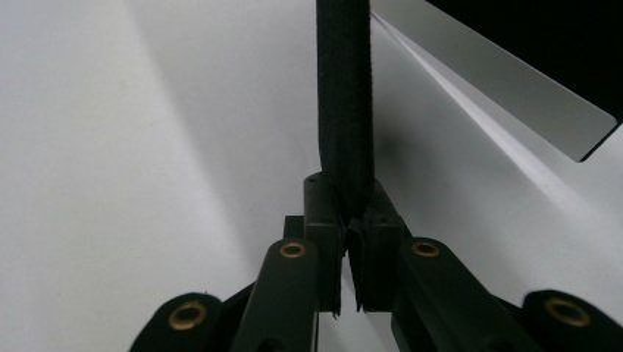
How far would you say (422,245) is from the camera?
7.4 centimetres

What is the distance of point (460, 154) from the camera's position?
0.441ft

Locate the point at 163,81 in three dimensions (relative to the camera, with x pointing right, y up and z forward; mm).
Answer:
(-75, 49, 162)

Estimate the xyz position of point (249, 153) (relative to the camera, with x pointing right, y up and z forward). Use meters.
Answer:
(-0.027, 0.011, 0.143)

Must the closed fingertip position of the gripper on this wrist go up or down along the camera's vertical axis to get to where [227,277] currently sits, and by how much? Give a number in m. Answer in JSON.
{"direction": "down", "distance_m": 0.031}

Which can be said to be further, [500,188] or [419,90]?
[419,90]

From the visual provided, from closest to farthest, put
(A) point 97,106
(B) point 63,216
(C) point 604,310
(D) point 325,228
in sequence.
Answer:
(D) point 325,228 → (C) point 604,310 → (B) point 63,216 → (A) point 97,106

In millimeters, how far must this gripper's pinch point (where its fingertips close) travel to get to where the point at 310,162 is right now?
31

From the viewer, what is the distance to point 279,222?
0.13 meters

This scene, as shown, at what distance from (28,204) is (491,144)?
0.20 metres

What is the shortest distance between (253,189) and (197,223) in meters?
0.03

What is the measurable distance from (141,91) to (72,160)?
1.80 inches

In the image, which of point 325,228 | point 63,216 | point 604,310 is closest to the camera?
point 325,228

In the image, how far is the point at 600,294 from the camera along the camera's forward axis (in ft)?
0.36

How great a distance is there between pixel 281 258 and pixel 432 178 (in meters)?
0.09

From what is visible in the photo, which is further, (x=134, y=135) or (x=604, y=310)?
(x=134, y=135)

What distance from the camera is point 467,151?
0.442ft

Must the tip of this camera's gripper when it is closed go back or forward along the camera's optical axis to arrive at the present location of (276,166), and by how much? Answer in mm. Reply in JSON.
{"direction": "forward", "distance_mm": 27}

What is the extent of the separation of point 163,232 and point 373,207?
9.2 centimetres

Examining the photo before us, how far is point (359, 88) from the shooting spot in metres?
0.07

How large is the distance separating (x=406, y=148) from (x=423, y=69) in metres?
0.04

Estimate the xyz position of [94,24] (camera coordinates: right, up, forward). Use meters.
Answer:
(-0.124, 0.088, 0.182)

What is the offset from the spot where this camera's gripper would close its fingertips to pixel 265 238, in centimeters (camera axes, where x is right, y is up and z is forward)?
(-2.7, -1.6, 1.5)

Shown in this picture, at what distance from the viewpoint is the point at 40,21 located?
0.609 feet

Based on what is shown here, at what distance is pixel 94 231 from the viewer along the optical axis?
13.3 centimetres

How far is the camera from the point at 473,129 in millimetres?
139
